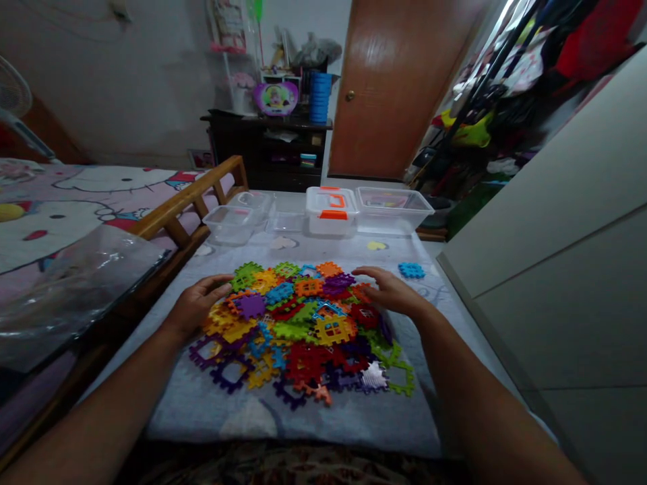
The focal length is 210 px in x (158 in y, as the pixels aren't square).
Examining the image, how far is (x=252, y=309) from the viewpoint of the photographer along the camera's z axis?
1.200ft

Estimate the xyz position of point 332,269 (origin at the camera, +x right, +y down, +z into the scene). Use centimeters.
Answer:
(2.0, 8.4, 49.3)

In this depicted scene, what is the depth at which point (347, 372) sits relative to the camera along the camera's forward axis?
323 millimetres

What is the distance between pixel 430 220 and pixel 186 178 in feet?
5.403

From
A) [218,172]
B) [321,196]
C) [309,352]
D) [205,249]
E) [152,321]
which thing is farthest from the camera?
[218,172]

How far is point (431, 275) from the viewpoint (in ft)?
1.705

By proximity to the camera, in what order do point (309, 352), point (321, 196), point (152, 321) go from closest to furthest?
point (309, 352) < point (152, 321) < point (321, 196)

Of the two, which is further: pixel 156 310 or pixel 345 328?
pixel 156 310

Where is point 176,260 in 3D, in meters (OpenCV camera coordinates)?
(-0.433, 0.072, 0.601)

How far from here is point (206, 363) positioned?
1.035 feet

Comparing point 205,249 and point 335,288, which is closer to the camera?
point 335,288

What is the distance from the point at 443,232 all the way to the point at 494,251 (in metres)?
0.667

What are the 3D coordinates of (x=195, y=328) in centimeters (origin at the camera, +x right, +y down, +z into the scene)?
(-20.8, 18.5, 33.6)

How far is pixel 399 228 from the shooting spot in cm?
67.3

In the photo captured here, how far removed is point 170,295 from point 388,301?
1.351 feet

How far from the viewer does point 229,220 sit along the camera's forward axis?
0.603m

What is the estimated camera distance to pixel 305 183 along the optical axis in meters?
1.818

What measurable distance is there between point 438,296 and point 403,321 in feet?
0.408

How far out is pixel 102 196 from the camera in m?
0.815

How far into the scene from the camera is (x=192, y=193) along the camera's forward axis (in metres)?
0.606

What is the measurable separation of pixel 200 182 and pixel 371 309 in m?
0.697

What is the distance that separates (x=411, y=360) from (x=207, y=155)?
274.4 cm

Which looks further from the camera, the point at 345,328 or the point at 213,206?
the point at 213,206
